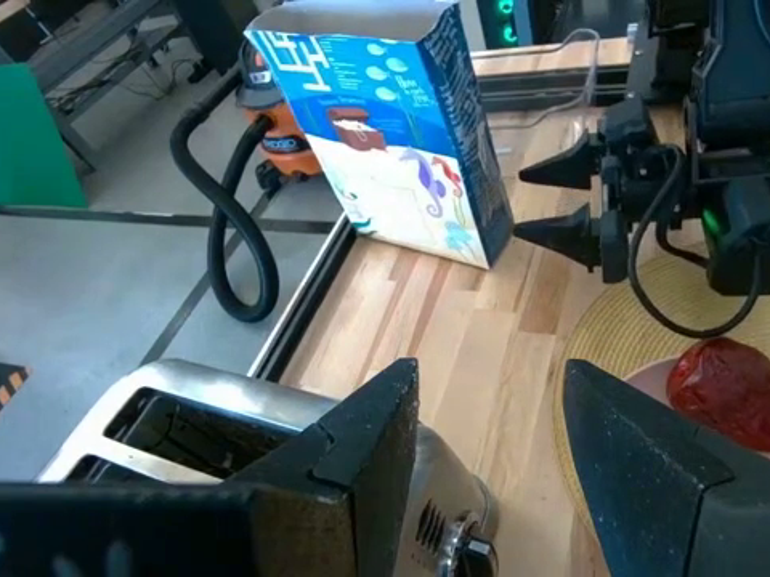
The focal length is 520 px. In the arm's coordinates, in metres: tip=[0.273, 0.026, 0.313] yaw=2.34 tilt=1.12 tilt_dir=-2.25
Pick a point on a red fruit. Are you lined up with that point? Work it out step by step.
Red fruit: pixel (727, 390)
Going straight down, the gripper lands: below the image
Gap right in the image ≈ 0.117 m
Gap up in the image ≈ 0.131 m
Image right, in the arm's axes = (cos(yaw), sin(yaw)) = (cos(2.34), sin(2.34)) = (-0.696, 0.718)
Image up, in the arm's axes = (-sin(yaw), cos(yaw)) = (-0.718, -0.696)
Move = gap right * image right + gap up * image up = 0.117 * (-0.696, 0.718) + 0.131 * (-0.718, -0.696) = (-0.175, -0.007) m
New position = tip + move = (0.273, 0.026) + (-0.175, -0.007) = (0.098, 0.019) m
Distance to move = sqrt((-0.175)^2 + (-0.007)^2) = 0.175 m
Lined up (within 0.02 m)? 0.175 >= 0.02, so no
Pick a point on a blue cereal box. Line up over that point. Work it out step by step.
Blue cereal box: pixel (371, 64)
Going straight down, the gripper lands: below the image
Gap right in the image ≈ -0.099 m
Gap up in the image ≈ 0.377 m
Image right, in the arm's axes = (cos(yaw), sin(yaw)) = (cos(2.34), sin(2.34)) = (-0.696, 0.718)
Image up, in the arm's axes = (-sin(yaw), cos(yaw)) = (-0.718, -0.696)
Move = gap right * image right + gap up * image up = -0.099 * (-0.696, 0.718) + 0.377 * (-0.718, -0.696) = (-0.202, -0.333) m
New position = tip + move = (0.273, 0.026) + (-0.202, -0.333) = (0.071, -0.307) m
Distance to move = sqrt((-0.202)^2 + (-0.333)^2) = 0.389 m
Lined up to begin with (within 0.02 m)? 0.389 >= 0.02, so no
